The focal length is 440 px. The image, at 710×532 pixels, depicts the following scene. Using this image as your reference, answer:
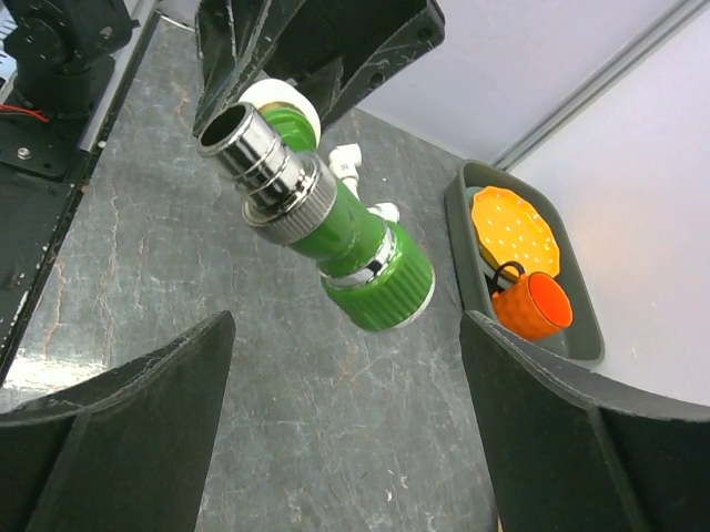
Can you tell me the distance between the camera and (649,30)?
2.351 ft

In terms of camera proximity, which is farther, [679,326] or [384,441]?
[679,326]

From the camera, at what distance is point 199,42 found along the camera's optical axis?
217mm

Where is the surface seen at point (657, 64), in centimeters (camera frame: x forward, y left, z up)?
(72.0, -51.0, 33.9)

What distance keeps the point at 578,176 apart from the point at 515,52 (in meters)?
0.254

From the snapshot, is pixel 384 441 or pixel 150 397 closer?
pixel 150 397

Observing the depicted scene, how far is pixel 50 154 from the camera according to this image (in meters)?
0.420

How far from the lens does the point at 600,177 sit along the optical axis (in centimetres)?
76.5

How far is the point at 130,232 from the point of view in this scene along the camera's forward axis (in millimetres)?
435

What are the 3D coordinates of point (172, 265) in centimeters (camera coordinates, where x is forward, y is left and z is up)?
(44.1, 18.4, 0.1)

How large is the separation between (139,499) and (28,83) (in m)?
0.469

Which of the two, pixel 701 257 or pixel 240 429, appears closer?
pixel 240 429

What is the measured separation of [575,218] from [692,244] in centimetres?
20.4

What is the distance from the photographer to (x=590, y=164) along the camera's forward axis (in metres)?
0.787

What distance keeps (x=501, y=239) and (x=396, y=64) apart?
0.559m

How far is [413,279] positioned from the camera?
0.486ft

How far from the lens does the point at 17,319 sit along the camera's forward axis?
349mm

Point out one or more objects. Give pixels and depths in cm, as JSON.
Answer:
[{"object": "faucet", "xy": [350, 249], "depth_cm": 12.7}]
